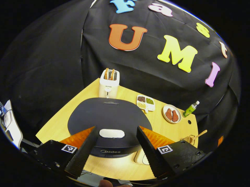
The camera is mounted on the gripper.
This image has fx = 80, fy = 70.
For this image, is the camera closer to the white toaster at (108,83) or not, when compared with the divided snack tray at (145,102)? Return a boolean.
True
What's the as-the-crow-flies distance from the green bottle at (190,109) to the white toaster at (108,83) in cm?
Approximately 65.0 centimeters
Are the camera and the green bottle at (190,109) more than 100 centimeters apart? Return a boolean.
False
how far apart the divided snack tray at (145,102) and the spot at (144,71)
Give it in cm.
Approximately 29.4 centimeters
